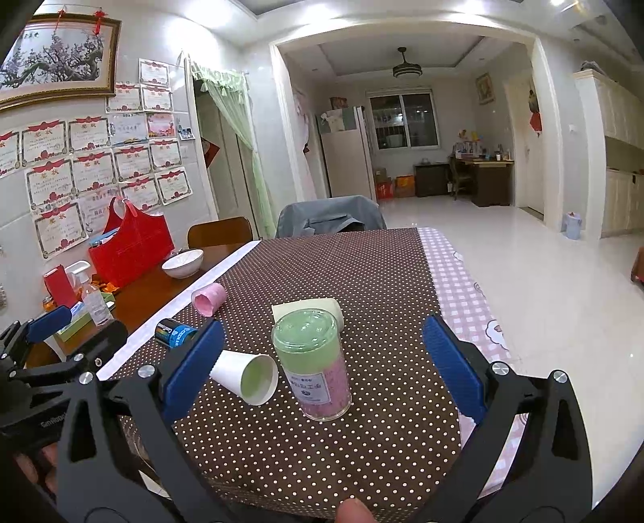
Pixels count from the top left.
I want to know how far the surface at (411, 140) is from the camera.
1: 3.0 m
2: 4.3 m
2
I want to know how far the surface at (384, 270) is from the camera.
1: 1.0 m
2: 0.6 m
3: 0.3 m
2
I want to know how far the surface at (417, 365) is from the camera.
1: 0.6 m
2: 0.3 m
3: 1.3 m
2
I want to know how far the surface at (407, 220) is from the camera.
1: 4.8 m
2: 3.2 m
2
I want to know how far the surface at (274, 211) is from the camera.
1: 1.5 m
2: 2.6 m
2
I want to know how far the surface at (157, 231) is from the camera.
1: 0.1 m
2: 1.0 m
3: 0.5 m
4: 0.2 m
2
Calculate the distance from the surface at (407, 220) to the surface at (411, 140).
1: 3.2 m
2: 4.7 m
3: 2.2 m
3
